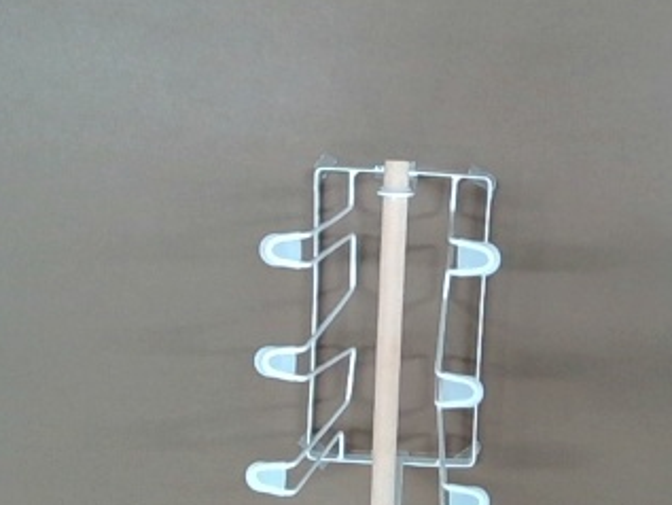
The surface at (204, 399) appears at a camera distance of 66.6cm.
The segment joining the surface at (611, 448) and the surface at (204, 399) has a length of 32.6cm.
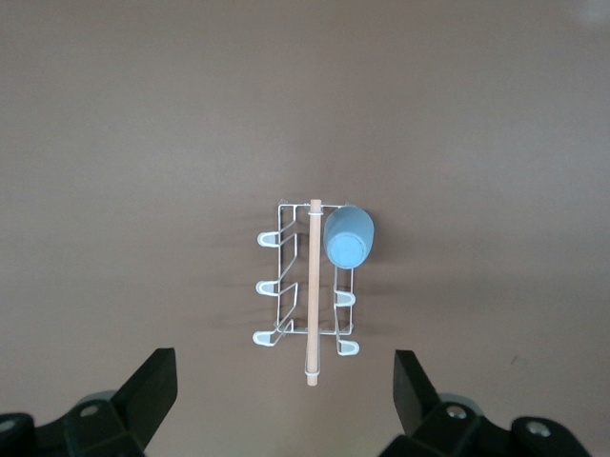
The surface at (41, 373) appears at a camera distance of 70.2cm.
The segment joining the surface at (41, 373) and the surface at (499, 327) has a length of 86.0cm.
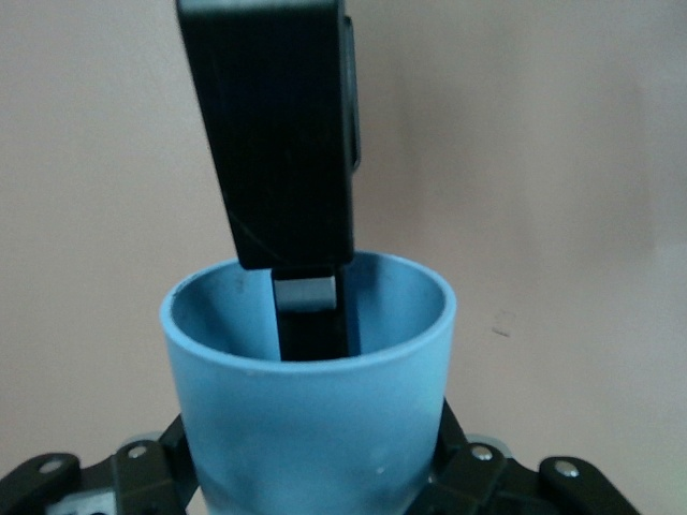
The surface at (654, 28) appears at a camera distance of 40.8cm.
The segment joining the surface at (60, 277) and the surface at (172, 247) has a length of 10.6cm.
